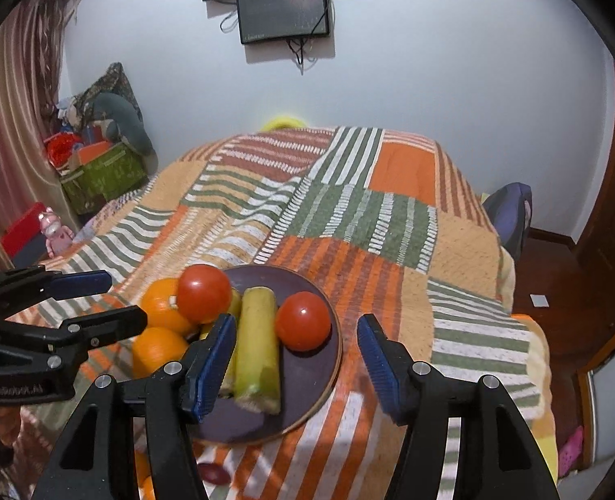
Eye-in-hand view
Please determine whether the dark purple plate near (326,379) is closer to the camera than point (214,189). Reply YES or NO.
YES

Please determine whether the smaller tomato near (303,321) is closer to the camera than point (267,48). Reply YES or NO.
YES

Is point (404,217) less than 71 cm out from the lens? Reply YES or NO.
YES

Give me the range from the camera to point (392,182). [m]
0.39 m

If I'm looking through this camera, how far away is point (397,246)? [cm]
31 cm

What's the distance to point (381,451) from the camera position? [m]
0.13 m

